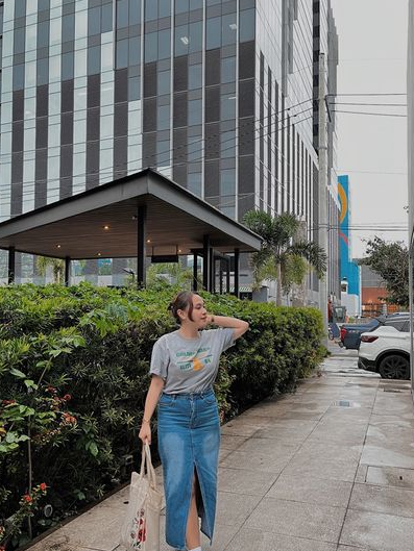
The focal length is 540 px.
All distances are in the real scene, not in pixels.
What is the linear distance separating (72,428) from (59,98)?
153 ft

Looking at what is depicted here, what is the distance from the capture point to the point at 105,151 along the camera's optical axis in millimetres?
43529

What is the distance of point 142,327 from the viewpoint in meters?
5.07

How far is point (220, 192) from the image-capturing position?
126 ft

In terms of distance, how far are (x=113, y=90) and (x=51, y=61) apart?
7.52 metres

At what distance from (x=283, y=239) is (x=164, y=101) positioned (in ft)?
68.7

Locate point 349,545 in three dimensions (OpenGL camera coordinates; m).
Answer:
(0.98, -1.85, -3.64)

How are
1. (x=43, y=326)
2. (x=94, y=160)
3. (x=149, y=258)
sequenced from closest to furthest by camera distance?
(x=43, y=326) → (x=149, y=258) → (x=94, y=160)

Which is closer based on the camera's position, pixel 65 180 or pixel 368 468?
pixel 368 468

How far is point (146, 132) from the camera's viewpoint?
138 ft

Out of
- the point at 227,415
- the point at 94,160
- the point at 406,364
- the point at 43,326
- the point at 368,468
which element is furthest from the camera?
the point at 94,160

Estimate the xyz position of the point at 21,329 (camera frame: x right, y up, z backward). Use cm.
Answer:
(-135, -39, -385)

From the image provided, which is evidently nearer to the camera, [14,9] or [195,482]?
[195,482]

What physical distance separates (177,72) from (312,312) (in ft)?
107

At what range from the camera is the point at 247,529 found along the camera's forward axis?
3.87m

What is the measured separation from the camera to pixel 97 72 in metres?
45.0

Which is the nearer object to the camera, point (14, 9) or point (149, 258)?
point (149, 258)

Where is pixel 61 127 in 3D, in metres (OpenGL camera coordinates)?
(-12.36, 12.51, -45.50)

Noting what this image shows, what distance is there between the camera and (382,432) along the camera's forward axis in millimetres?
7241

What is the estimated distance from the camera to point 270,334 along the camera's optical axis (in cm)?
908

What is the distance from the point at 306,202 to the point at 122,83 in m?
23.6

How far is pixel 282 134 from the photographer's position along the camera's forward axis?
45.2 metres

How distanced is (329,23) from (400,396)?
79551mm
